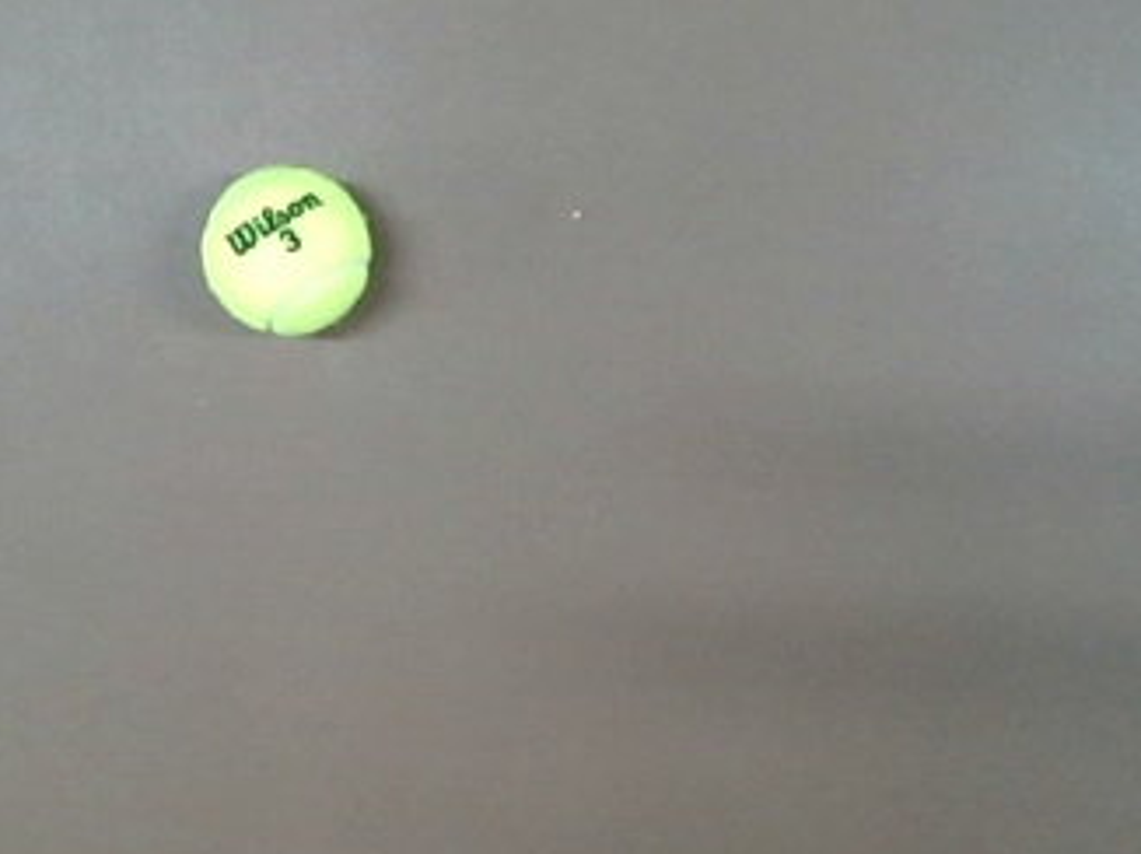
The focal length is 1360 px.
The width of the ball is 68 mm.
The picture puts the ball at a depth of 536 mm.
